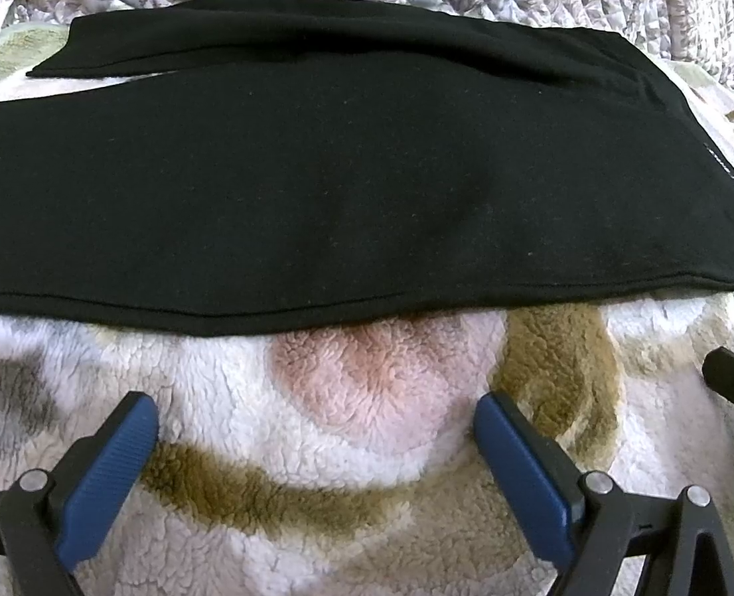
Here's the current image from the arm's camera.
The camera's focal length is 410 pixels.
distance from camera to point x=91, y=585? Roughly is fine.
Around 6 centimeters.

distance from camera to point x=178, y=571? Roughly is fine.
Around 7 centimeters.

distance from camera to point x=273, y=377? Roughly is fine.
Around 11 centimeters.

